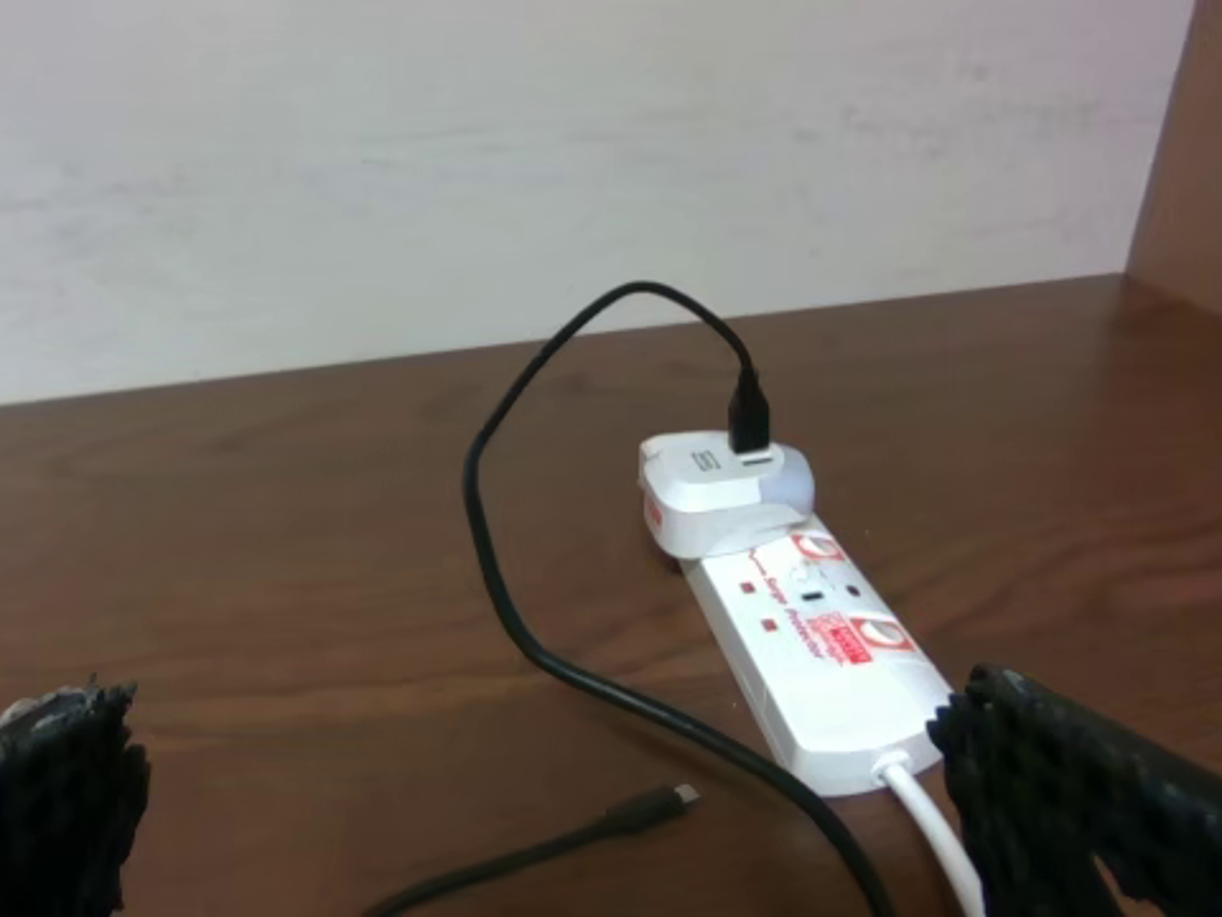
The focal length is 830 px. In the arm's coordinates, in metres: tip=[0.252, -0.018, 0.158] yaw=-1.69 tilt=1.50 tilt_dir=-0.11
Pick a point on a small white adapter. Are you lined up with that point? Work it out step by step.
Small white adapter: at (701, 485)
Spot straight below the gripper: below the picture
Error right in the picture ≈ 0.066 m
Error up in the picture ≈ 0.229 m
Picture right, in the arm's axes = (cos(yaw), sin(yaw)) = (cos(-1.69), sin(-1.69)) = (-0.119, -0.993)
Picture up, in the arm's axes = (-sin(yaw), cos(yaw)) = (0.993, -0.119)
Move = error right × picture right + error up × picture up = 0.066 × (-0.119, -0.993) + 0.229 × (0.993, -0.119) = (0.220, -0.093) m
Target = tip + move = (0.252, -0.018) + (0.220, -0.093) = (0.472, -0.111) m
Length of the move = √(0.220² + (-0.093)²) = 0.239 m
Lined up (within 0.02 m)? 0.239 ≥ 0.02, so no
